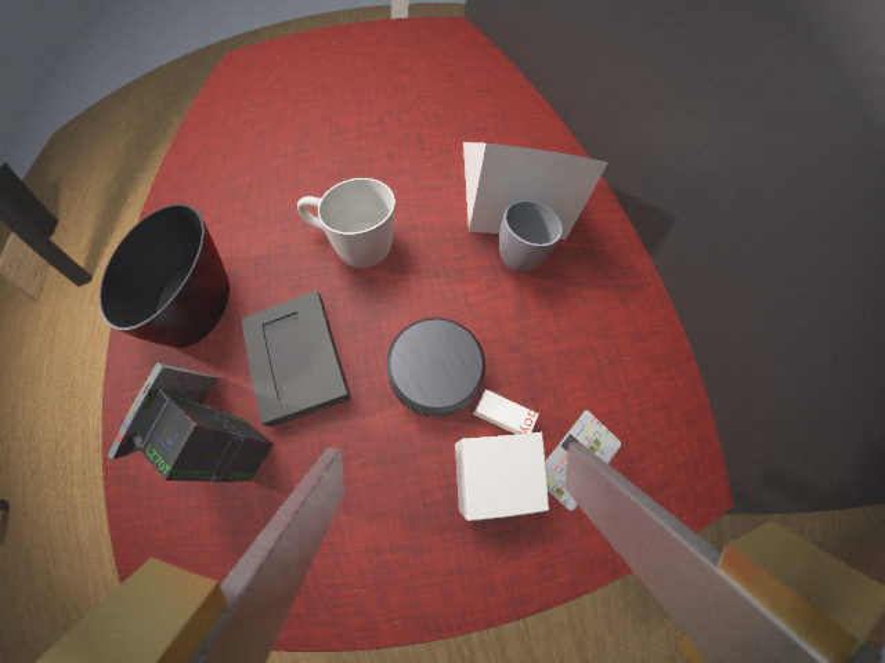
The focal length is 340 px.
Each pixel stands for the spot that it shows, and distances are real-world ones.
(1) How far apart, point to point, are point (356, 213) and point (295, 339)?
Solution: approximately 15.7cm
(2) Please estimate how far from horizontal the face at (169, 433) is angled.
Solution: approximately 0°
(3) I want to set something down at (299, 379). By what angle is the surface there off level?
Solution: approximately 0°
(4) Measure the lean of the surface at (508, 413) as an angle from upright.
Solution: approximately 90°
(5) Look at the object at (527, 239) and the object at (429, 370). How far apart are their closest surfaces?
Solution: approximately 9.1cm
